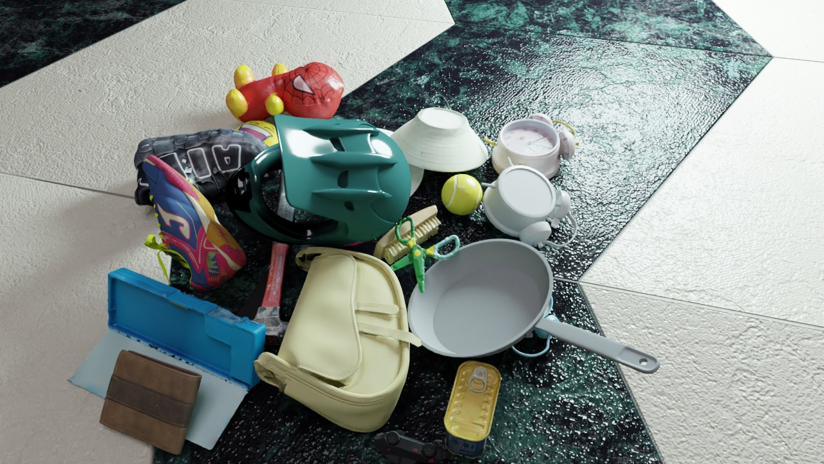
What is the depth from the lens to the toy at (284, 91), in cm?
111.5
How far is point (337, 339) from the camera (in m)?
0.71
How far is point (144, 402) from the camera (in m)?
0.72
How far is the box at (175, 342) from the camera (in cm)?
78.9
